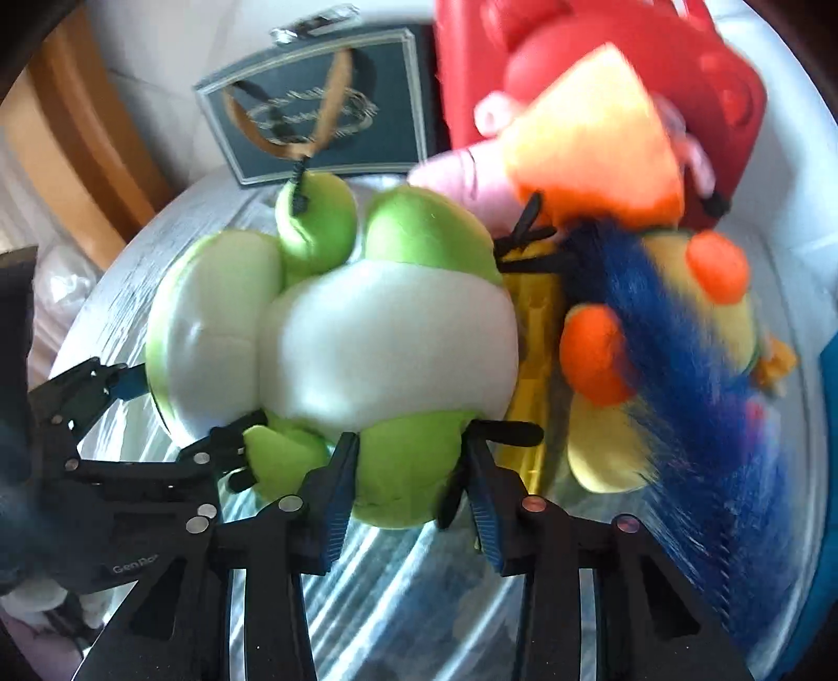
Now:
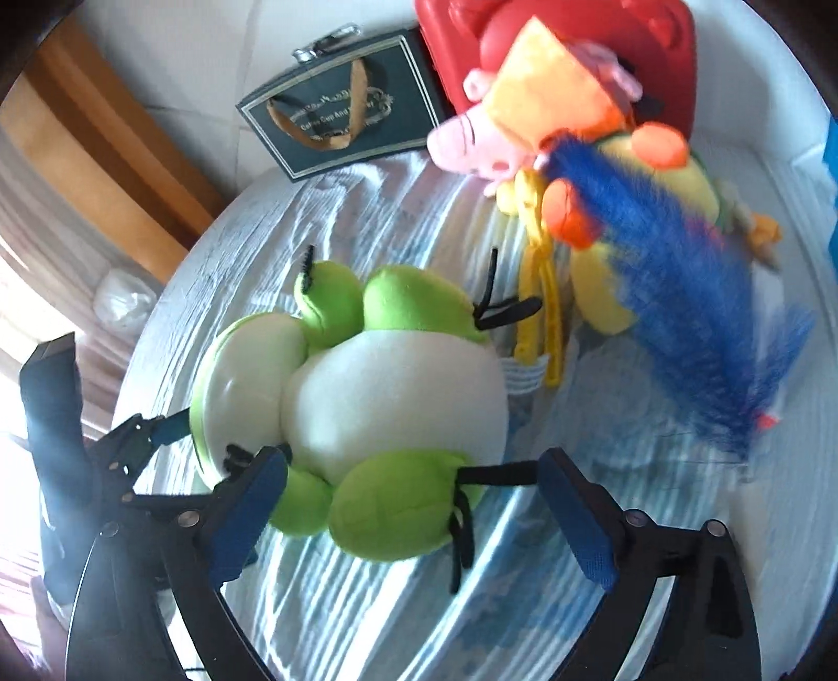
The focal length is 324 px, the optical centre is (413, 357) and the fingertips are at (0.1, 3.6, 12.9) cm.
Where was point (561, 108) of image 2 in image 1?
[609, 176]
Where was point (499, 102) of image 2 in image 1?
[526, 146]
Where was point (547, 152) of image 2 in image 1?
[570, 230]
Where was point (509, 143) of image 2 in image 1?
[521, 206]
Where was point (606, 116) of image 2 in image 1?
[664, 202]
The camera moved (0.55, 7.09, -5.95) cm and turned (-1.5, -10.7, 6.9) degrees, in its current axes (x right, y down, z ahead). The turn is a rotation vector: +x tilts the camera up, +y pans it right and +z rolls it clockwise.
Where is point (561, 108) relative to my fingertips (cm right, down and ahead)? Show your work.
Same point in image 1: (609, 176)
Lens distortion: too large to triangulate
Depth ≈ 16.6 cm
Right of the camera ≈ 10.8 cm
Down from the camera ≈ -18.2 cm
From the fingertips = (right, down, depth) − fingertips = (10.8, -18.2, 16.6) − (0.1, 3.6, 12.9) = (10.7, -21.8, 3.7) cm
Is that point where the fingertips would close? no
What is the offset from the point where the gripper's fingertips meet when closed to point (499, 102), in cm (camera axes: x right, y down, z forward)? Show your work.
Same point in image 1: (526, 146)
Lens distortion: too large to triangulate
Depth ≈ 19.5 cm
Right of the camera ≈ 7.0 cm
Down from the camera ≈ -20.7 cm
From the fingertips = (right, down, depth) − fingertips = (7.0, -20.7, 19.5) − (0.1, 3.6, 12.9) = (6.9, -24.3, 6.6) cm
Is that point where the fingertips would close? no
